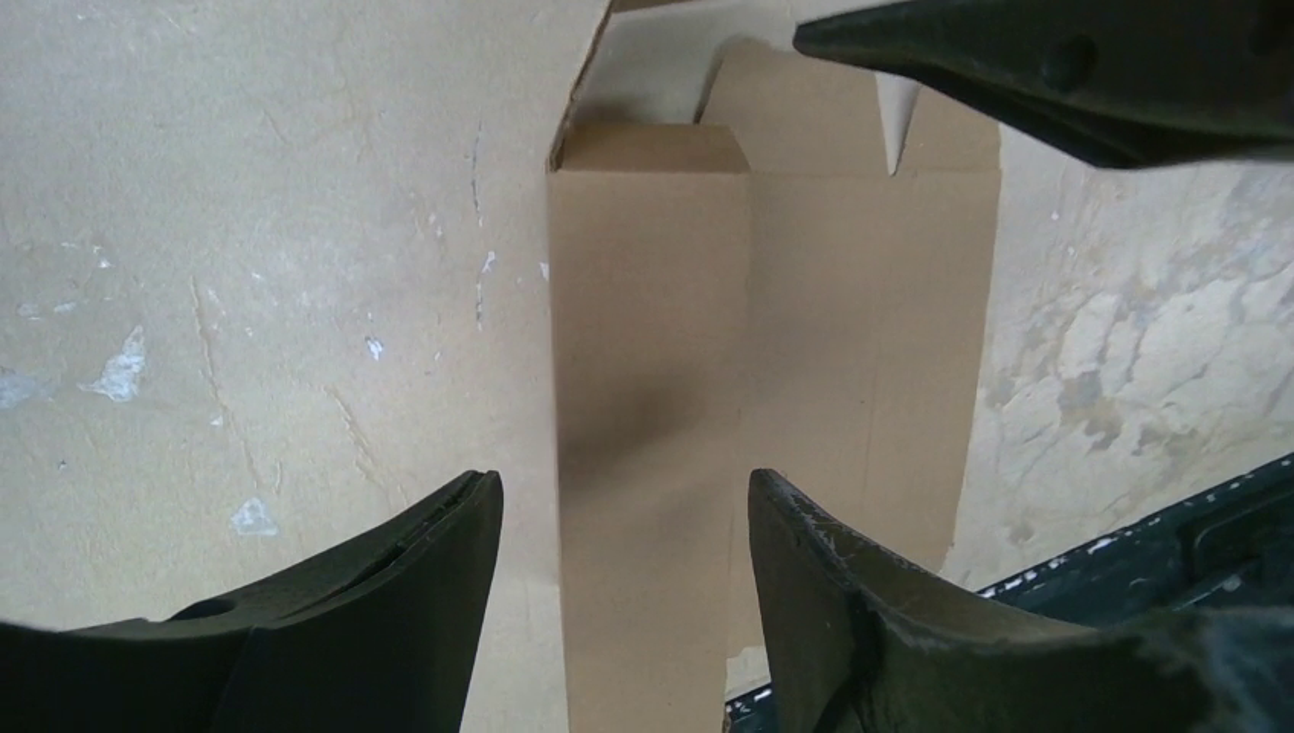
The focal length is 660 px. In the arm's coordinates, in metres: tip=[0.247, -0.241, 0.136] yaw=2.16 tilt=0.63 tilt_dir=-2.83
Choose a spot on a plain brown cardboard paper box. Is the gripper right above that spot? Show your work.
Plain brown cardboard paper box: at (766, 344)
Going straight down, the gripper lands at: (606, 443)
Offset right in the image ≈ 0.080 m
Offset up in the image ≈ 0.007 m
Image right, in the arm's axes = (cos(yaw), sin(yaw)) = (cos(2.16), sin(2.16)) = (-0.556, 0.831)
Image up, in the arm's axes = (-sin(yaw), cos(yaw)) = (-0.831, -0.556)
Move = offset right × image right + offset up × image up = 0.080 × (-0.556, 0.831) + 0.007 × (-0.831, -0.556) = (-0.050, 0.063) m
Goal = tip + move = (0.247, -0.241) + (-0.050, 0.063) = (0.197, -0.178) m
Length of the move = √((-0.050)² + 0.063²) = 0.080 m
Lined up (within 0.02 m)? 0.080 ≥ 0.02, so no
